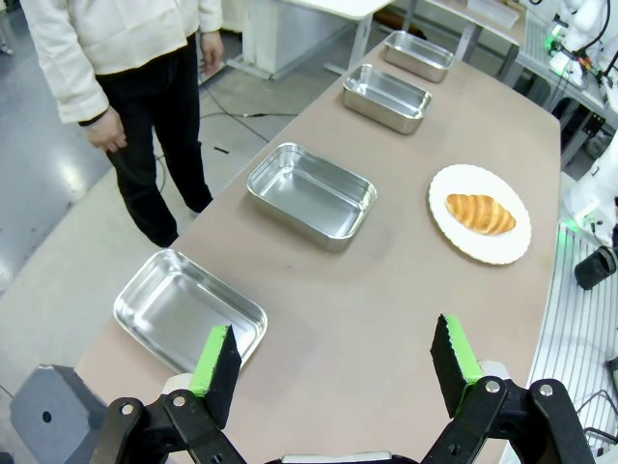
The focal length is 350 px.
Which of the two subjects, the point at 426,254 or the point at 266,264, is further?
the point at 426,254

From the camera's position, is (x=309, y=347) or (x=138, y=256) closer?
(x=309, y=347)

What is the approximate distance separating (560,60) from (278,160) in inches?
65.60

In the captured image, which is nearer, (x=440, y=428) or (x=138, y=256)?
(x=440, y=428)

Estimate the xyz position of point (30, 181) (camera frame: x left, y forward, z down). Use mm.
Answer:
(1657, 1594, -333)

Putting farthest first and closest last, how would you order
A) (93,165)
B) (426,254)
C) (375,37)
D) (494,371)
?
1. (375,37)
2. (93,165)
3. (426,254)
4. (494,371)

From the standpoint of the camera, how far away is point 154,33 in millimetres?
636

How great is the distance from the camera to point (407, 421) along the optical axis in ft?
1.370

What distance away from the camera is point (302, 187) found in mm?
599

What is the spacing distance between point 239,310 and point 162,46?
634 millimetres

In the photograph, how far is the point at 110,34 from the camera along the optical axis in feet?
1.840

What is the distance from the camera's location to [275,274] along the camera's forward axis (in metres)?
0.513

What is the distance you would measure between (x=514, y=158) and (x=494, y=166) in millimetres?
85

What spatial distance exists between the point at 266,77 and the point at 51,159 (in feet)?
4.858

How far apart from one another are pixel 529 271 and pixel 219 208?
1.867ft

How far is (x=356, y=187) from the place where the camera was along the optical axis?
566 mm

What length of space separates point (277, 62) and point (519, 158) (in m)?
1.788

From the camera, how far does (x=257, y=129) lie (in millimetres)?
1908

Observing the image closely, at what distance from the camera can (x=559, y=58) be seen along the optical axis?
126.7 cm

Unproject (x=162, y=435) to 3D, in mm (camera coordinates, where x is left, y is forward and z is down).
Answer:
(44, 87, 59)

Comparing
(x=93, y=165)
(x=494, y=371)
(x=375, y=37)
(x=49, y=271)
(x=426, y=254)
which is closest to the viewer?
(x=494, y=371)

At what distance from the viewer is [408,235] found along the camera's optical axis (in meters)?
0.574

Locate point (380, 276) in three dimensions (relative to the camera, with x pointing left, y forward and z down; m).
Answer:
(-0.110, 0.527, 0.061)
